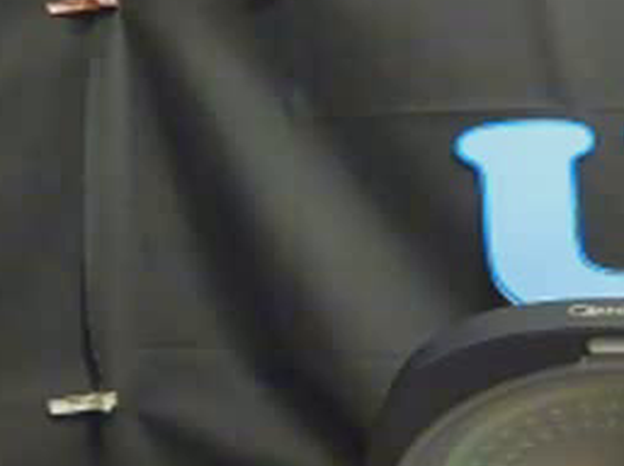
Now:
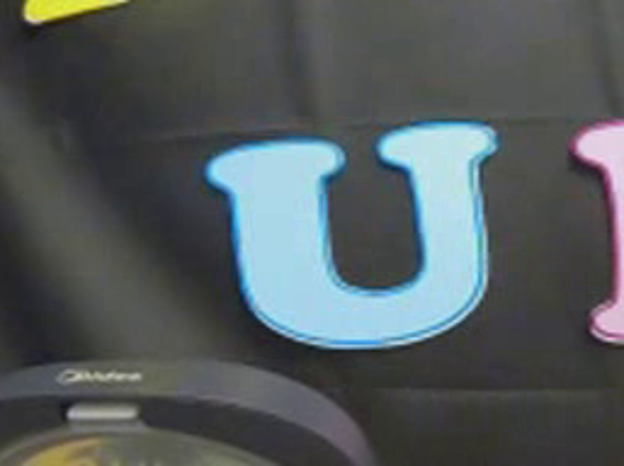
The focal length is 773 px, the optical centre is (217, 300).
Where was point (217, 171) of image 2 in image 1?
[467, 146]
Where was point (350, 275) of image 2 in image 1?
[598, 255]
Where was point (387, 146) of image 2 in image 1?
out of view
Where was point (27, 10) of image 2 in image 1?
out of view
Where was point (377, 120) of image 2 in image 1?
out of view
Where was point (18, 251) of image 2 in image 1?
[250, 221]
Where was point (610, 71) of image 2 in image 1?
out of view
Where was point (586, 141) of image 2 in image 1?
out of view
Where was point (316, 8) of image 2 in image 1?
out of view
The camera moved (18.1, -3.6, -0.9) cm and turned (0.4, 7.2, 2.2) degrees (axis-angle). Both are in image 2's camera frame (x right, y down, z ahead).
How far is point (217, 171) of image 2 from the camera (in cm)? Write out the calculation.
In image 1: (467, 146)
Lens distortion: too large to triangulate
Depth by eye ≈ 93.3 cm
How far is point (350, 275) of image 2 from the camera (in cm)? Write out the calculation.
In image 1: (598, 255)
Lens distortion: too large to triangulate
Depth by eye ≈ 88.4 cm
